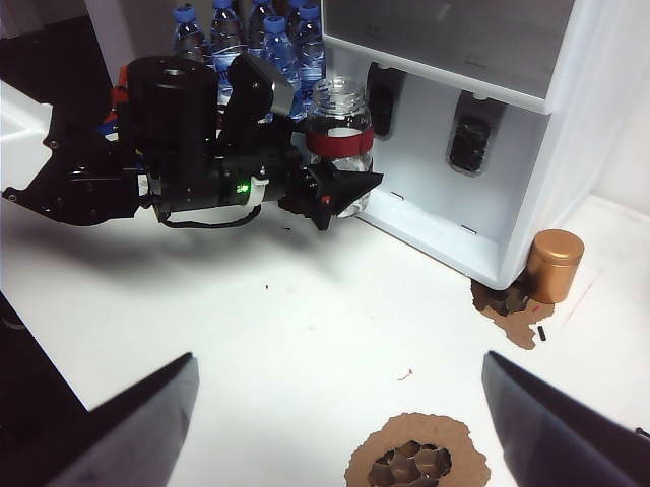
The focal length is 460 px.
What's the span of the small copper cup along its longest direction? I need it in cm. around 7.9 cm
